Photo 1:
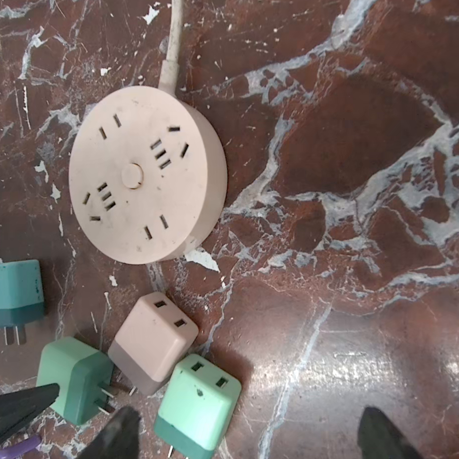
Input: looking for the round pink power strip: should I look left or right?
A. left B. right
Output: A
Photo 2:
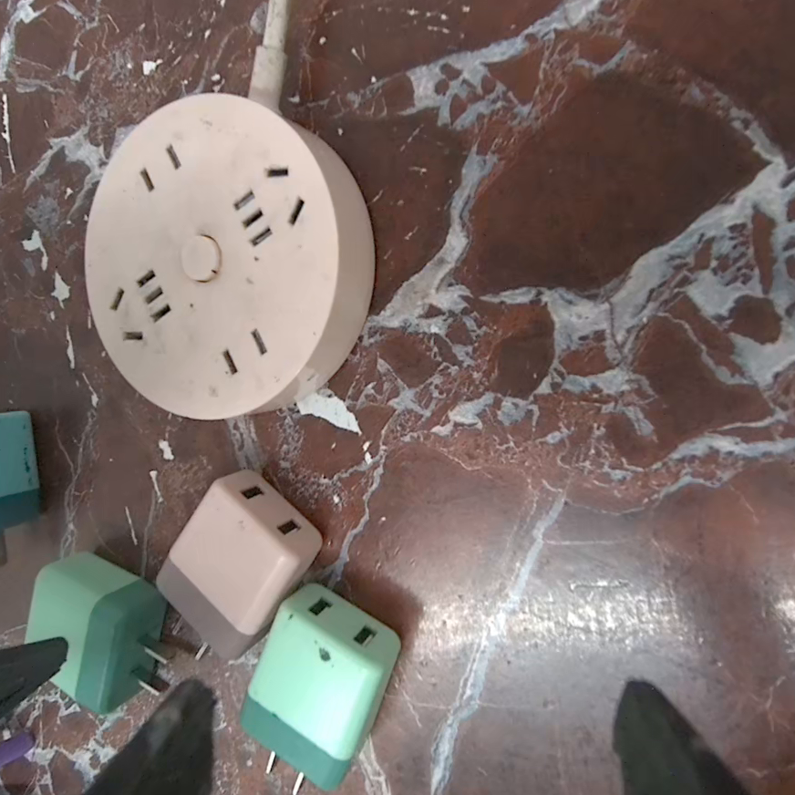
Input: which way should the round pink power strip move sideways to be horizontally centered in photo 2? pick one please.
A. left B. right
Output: B
